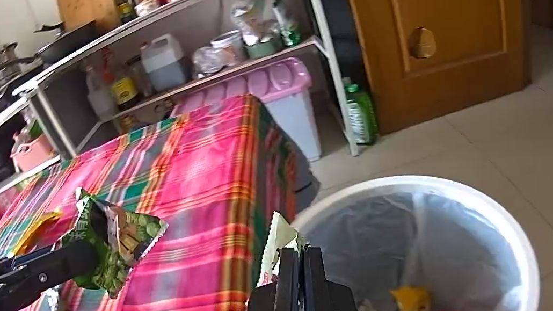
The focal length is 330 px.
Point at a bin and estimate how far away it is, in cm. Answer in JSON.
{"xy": [437, 235], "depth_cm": 33.8}
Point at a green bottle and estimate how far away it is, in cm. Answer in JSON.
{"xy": [362, 118], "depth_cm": 115.8}
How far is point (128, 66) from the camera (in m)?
1.195
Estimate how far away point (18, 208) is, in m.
0.513
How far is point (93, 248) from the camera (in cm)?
16.0
